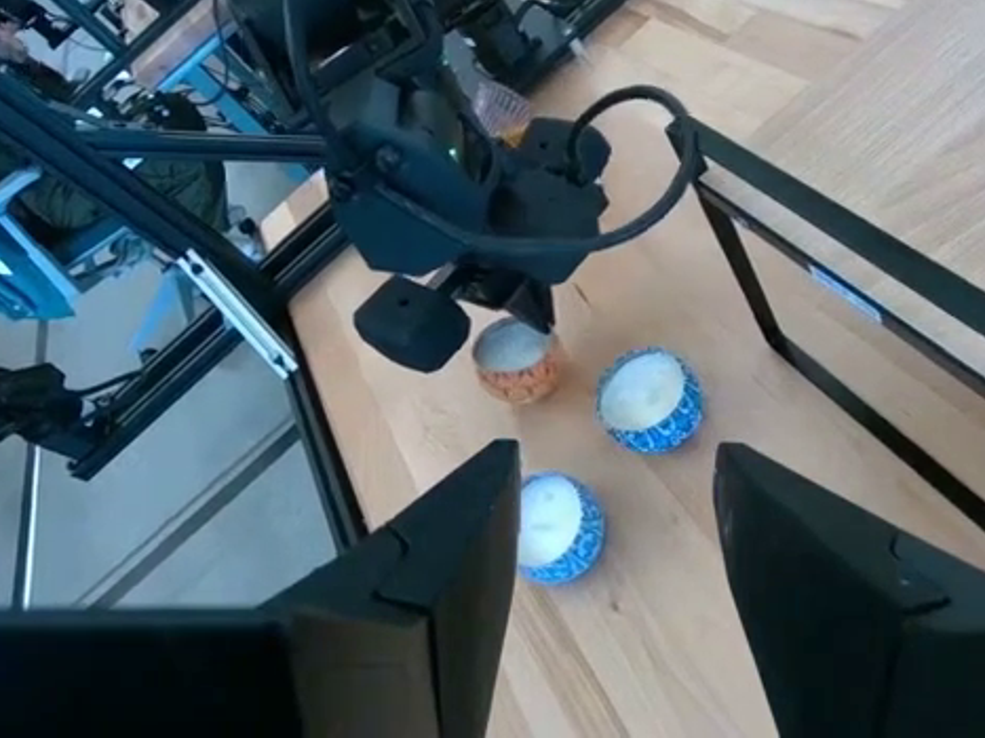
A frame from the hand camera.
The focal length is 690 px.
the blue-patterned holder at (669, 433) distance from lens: 0.394 m
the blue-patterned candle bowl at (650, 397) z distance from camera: 0.409 m
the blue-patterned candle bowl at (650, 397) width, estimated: 0.063 m
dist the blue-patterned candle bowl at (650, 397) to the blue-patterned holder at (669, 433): 0.026 m
